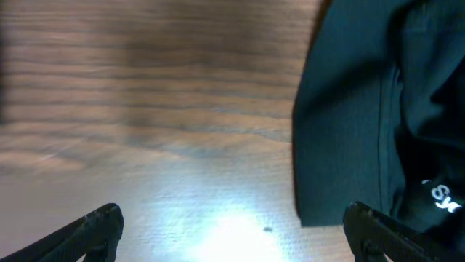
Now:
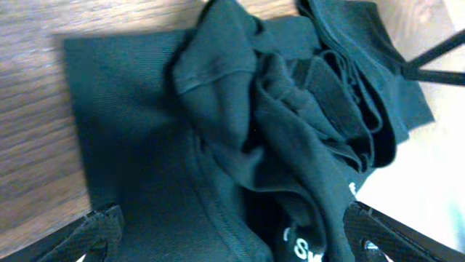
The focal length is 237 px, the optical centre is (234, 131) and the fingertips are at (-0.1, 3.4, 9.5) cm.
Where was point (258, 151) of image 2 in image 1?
[439, 107]
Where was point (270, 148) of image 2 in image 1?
[454, 107]
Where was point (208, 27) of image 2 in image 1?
out of view
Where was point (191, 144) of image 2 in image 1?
[391, 77]
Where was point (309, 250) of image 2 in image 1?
[449, 196]
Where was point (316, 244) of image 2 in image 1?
[458, 195]
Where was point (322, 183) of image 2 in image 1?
out of view
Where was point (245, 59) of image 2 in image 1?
out of view
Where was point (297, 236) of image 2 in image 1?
[440, 183]
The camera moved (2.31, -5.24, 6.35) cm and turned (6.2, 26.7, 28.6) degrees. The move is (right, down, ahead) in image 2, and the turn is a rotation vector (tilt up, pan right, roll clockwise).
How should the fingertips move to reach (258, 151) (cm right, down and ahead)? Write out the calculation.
Match in image 1: (439, 107)
Lens distortion: small
With the camera's turn undone = (439, 107) rotated by (-6.2, -26.7, -28.6) degrees = (274, 84)
Parallax in y = 84 − 151 = -67 px
Pixels from centre = 84 − 131 = -47 px
Depth = (focal length × move down − pixels from centre × move ahead) / parallax = (237 × (-5.24) − (-47) × 6.35) / (-67) = (-1241.88 − (-298.45)) / (-67) = -943.43 / (-67) = 14.1 cm
Right of the camera = (x − centre x) × depth / focal length = (258 − 234) × 14.1 / 237 = 1.4 cm
Down from the camera = (y − centre y) × depth / focal length = (151 − 131) × 14.1 / 237 = 1.2 cm
From the fingertips = (right, down, depth) − fingertips = (1.4, 1.2, 14.1) − (-0.1, 3.4, 9.5) = (1.5, -2.2, 4.6) cm
Would closing now pinch that exact spot? no
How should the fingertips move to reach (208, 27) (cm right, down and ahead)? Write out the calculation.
Match in image 1: out of view, so can't triangulate
Depth by eye ≈ 14.7 cm
Right of the camera = (x − centre x) × depth / focal length = (208 − 234) × 14.7 / 237 = -1.6 cm
Down from the camera = (y − centre y) × depth / focal length = (27 − 131) × 14.7 / 237 = -6.5 cm
From the fingertips = (right, down, depth) − fingertips = (-1.6, -6.5, 14.7) − (-0.1, 3.4, 9.5) = (-1.5, -9.9, 5.2) cm
Would closing now pinch that exact spot? no
